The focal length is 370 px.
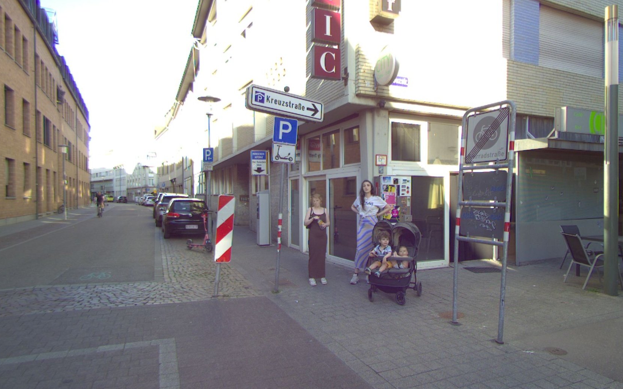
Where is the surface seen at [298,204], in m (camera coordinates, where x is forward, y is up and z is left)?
(9.95, -0.26, 0.34)

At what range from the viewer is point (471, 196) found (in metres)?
4.42

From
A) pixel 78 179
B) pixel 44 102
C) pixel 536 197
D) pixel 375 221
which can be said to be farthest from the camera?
pixel 78 179

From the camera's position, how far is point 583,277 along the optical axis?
6.53 m

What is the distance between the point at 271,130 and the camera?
6.14m

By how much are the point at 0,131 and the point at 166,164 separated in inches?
1727

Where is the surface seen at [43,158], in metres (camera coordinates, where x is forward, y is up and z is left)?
(27.89, 2.59, 19.90)

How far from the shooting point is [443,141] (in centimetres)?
460

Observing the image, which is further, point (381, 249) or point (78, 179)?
point (78, 179)

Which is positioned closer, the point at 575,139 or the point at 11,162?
the point at 575,139

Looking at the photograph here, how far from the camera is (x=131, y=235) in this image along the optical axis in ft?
44.2

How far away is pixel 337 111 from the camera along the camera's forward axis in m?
6.75

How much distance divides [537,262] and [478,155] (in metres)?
5.20

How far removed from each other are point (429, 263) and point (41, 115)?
3070 centimetres

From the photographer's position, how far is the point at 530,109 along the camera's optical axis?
816cm

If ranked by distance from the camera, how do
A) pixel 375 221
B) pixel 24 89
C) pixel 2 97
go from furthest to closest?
1. pixel 24 89
2. pixel 2 97
3. pixel 375 221

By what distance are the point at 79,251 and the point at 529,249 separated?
11071 millimetres

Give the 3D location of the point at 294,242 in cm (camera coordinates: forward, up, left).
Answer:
(1057, -132, 48)

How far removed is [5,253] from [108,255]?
299cm

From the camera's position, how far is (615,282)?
6123 mm

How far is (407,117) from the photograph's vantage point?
748 cm

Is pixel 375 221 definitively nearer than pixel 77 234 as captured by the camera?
Yes

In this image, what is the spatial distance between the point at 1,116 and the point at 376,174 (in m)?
22.1
